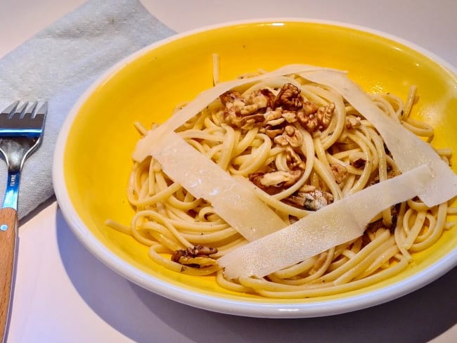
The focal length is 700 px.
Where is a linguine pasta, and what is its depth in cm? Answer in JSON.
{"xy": [290, 181], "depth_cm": 37.9}
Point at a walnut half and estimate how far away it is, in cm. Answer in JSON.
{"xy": [195, 256], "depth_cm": 35.7}
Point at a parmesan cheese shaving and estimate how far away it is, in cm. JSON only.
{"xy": [323, 228], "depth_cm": 34.9}
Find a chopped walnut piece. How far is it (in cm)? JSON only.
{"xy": [275, 180], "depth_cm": 37.8}
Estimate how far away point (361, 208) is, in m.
0.355
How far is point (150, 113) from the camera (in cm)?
44.5
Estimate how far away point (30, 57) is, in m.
0.491
